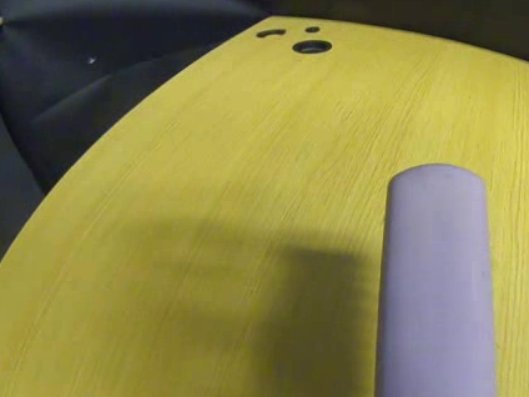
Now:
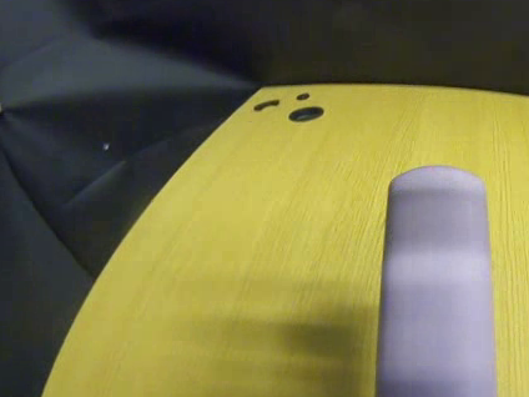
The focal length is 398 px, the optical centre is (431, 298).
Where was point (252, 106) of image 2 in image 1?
[255, 33]
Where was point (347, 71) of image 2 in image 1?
[368, 12]
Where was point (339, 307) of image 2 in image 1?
[316, 264]
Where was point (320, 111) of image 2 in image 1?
[327, 46]
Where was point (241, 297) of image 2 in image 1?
[198, 242]
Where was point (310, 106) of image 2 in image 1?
[317, 40]
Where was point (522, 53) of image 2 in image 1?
out of view
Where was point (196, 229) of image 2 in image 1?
[163, 155]
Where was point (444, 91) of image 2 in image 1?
[468, 50]
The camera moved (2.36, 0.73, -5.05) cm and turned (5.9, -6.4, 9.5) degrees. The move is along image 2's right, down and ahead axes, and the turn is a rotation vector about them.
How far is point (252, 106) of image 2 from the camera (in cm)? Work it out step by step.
Match in image 1: (255, 33)
Lens distortion: too large to triangulate
Depth ≈ 54.6 cm
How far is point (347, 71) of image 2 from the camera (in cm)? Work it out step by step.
Match in image 1: (368, 12)
Lens distortion: too large to triangulate
Depth ≈ 54.7 cm
